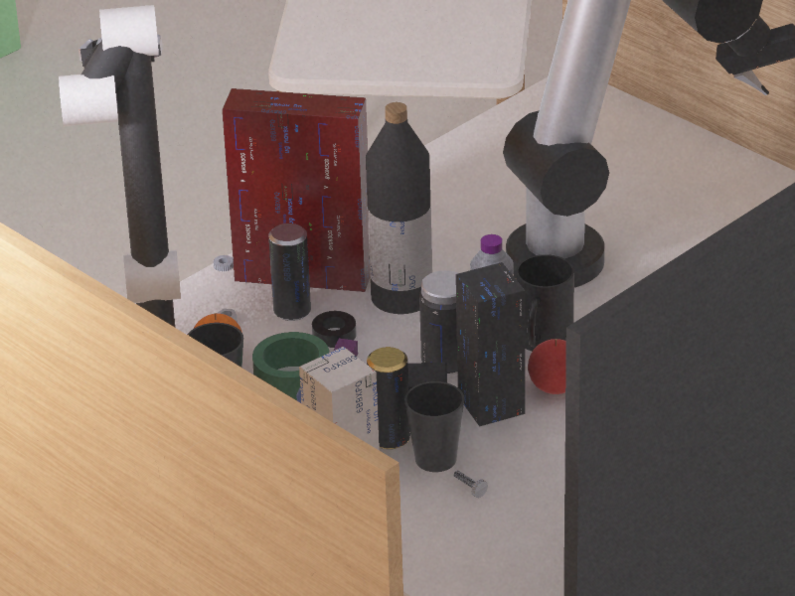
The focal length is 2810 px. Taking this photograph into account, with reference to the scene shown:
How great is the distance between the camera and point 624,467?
3.135 meters

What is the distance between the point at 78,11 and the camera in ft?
19.624

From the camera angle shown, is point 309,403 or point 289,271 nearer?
point 309,403

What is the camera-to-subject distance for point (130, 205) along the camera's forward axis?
3698 millimetres

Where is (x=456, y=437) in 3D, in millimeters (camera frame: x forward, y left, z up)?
(3623, -76, -180)

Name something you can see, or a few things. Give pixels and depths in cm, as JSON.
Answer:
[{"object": "jar", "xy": [438, 319], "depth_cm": 376.1}, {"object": "can", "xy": [391, 395], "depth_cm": 363.0}]

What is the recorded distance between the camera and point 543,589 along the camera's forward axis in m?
3.450

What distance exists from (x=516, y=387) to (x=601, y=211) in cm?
51.5

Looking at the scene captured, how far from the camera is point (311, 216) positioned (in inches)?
154.40

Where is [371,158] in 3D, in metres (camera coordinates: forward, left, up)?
(3.820, 0.036, 0.190)

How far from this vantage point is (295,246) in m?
3.855

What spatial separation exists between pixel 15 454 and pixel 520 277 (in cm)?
79.2

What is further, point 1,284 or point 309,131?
point 309,131

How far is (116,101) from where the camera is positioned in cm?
367.0

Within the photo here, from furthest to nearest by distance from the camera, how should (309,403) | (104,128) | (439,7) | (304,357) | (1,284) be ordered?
(104,128) > (439,7) > (304,357) > (309,403) > (1,284)

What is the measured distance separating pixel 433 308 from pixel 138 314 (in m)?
0.786

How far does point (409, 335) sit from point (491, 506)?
15.34 inches

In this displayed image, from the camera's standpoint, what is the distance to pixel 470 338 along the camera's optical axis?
366.5 centimetres
